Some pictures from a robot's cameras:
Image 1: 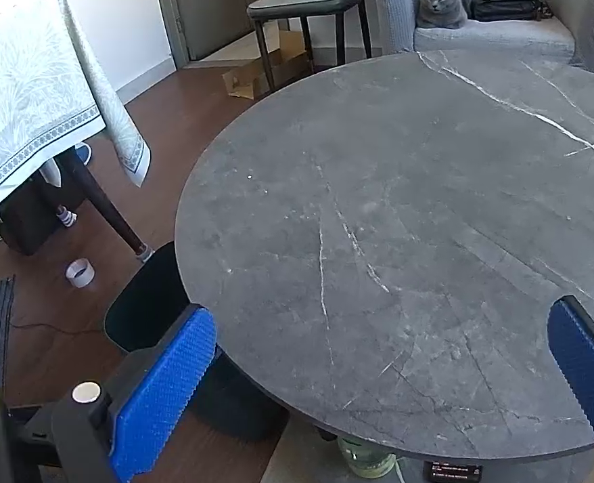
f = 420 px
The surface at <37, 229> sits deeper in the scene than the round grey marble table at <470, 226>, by 1.00 metres.
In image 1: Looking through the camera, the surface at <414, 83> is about 0.41 metres away.
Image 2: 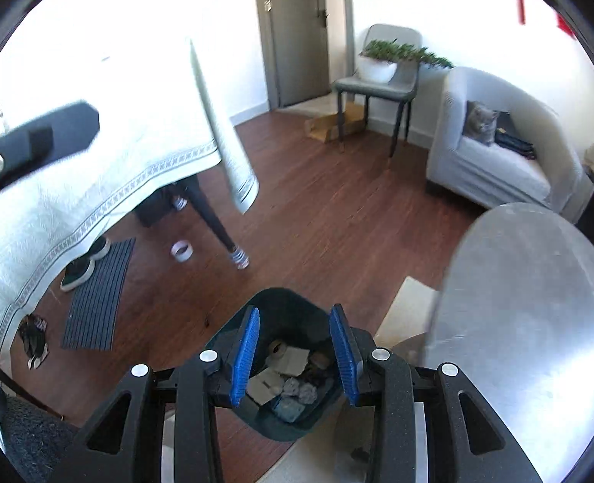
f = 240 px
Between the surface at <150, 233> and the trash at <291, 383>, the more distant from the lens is the surface at <150, 233>.
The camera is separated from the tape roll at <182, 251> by 0.85 metres.
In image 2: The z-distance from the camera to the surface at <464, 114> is 0.63 metres.
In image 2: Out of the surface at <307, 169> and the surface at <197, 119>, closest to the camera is the surface at <197, 119>.
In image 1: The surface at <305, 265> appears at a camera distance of 0.25 metres.
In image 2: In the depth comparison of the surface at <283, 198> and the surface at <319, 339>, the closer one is the surface at <319, 339>.
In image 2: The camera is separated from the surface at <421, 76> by 1.02 metres.
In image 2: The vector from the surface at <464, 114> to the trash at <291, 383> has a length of 1.06 metres.
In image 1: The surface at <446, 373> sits 0.18 metres from the camera.
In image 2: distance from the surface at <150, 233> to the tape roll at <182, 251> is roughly 0.29 metres
